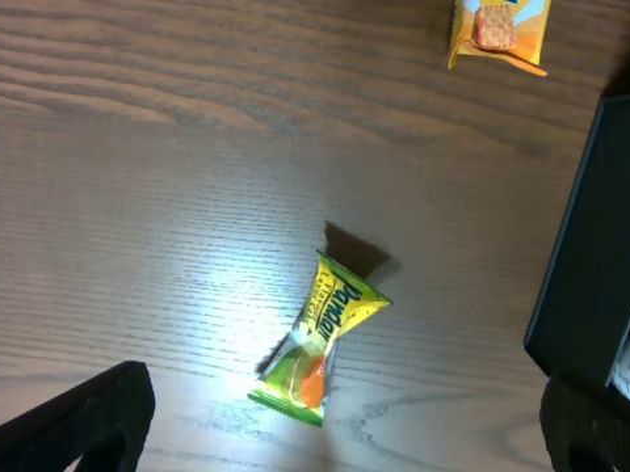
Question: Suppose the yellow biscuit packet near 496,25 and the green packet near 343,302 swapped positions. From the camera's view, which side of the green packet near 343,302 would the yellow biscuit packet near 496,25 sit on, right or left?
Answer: left

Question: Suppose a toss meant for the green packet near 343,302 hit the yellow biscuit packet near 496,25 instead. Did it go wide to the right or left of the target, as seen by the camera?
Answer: right

